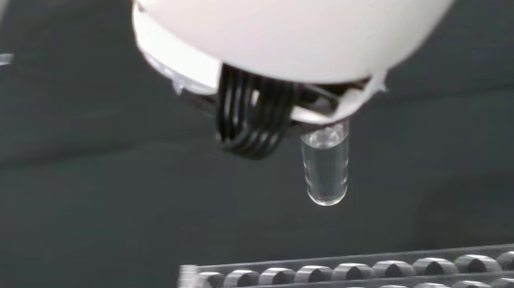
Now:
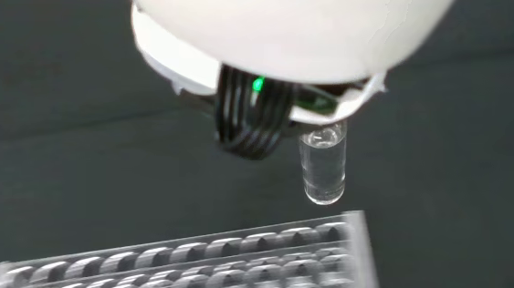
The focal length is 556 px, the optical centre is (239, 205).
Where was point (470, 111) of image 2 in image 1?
out of view
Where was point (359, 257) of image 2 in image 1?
out of view
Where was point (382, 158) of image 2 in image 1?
out of view
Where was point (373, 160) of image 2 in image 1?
out of view
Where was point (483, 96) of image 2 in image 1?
out of view
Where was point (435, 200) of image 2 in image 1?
out of view
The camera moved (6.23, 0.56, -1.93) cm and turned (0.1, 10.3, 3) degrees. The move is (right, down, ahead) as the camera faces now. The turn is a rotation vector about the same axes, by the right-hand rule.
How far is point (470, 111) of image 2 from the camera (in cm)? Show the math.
In image 1: out of view, so can't triangulate
Depth by eye ~ 50.3 cm
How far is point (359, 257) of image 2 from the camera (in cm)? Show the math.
In image 1: out of view, so can't triangulate
Depth by eye ~ 36.0 cm
